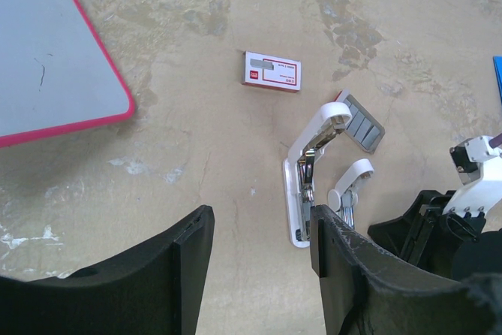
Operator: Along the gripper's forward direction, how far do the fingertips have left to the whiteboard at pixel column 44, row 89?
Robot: That'd be 4.2 inches.
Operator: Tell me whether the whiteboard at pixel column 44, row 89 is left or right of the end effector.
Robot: I'm going with left.
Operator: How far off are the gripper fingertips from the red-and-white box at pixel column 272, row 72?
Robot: approx 10.1 inches
